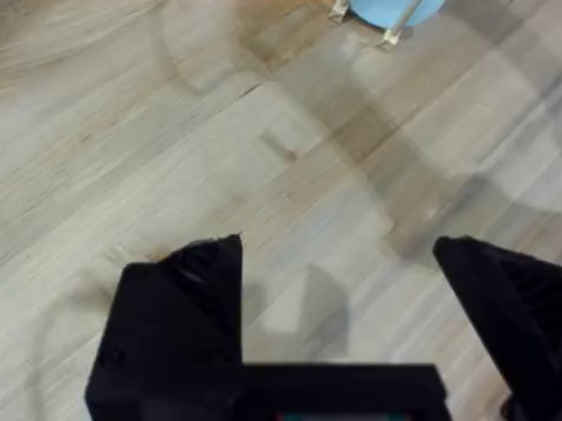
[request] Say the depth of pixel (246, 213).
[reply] 16.7 inches.
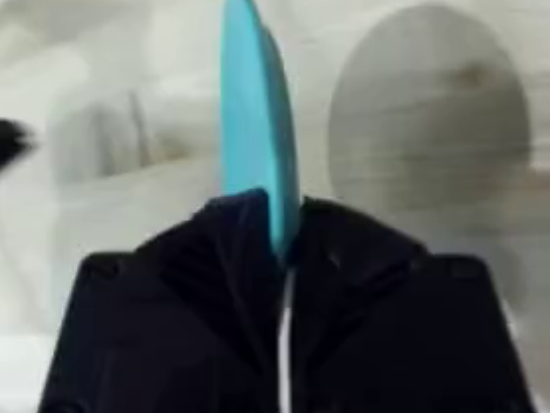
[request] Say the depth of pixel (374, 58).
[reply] 12.7 inches.
